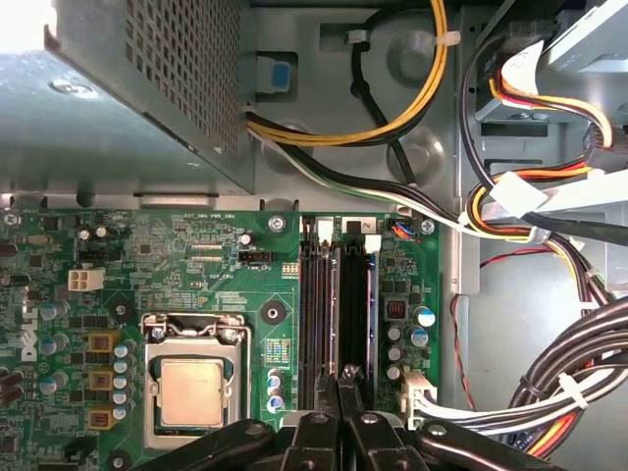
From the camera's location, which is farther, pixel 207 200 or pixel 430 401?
pixel 207 200

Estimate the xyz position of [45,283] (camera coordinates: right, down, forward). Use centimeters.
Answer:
(-13.2, 2.1, 19.1)

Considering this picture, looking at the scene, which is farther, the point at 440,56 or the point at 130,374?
the point at 130,374

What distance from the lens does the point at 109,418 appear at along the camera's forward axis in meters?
0.183

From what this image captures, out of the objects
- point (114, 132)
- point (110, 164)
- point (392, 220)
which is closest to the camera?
point (114, 132)

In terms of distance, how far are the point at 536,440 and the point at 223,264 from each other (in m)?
0.147

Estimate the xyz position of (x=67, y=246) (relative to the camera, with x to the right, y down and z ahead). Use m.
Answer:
(-0.122, 0.003, 0.191)

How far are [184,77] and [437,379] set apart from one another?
0.544 ft

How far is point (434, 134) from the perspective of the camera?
201 mm

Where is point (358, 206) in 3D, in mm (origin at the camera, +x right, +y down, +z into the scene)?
(23, -17, 196)

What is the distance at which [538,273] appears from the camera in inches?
7.97

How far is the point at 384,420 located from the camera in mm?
101

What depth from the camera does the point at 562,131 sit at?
7.60 inches

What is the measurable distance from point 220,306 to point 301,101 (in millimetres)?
112

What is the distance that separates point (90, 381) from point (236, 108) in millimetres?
144

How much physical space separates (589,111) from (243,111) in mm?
127

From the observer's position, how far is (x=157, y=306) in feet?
0.623

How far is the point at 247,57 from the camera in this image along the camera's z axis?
0.177 m

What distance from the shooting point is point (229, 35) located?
14.4cm

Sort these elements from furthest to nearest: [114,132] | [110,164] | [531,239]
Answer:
[531,239]
[110,164]
[114,132]

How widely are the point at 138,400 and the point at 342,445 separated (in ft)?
0.416

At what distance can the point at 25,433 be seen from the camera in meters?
0.190
